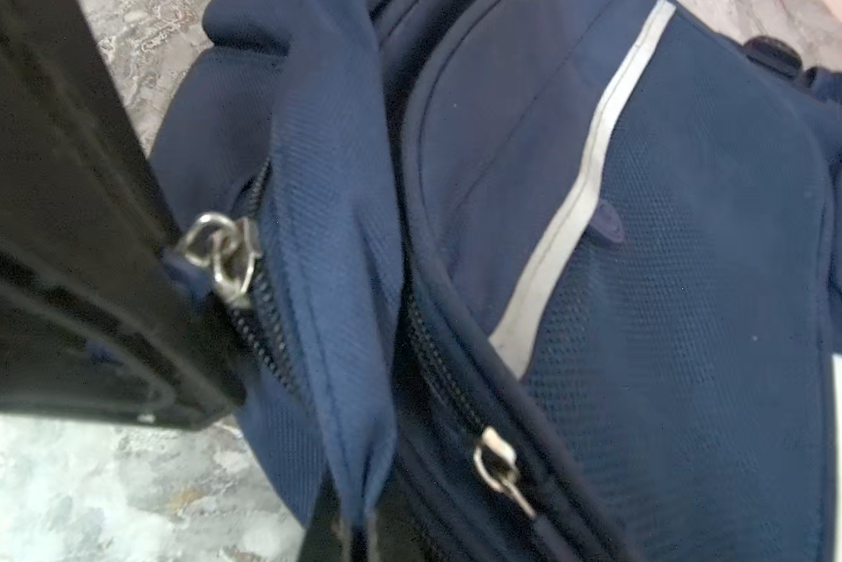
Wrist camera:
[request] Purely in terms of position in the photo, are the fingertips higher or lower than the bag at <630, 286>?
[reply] In the photo, the fingertips appear lower than the bag at <630, 286>.
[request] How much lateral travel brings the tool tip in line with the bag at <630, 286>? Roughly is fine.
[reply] 8 centimetres right to line up with the bag at <630, 286>.
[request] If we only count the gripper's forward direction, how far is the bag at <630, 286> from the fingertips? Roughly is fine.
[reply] About 5 centimetres along the axis.
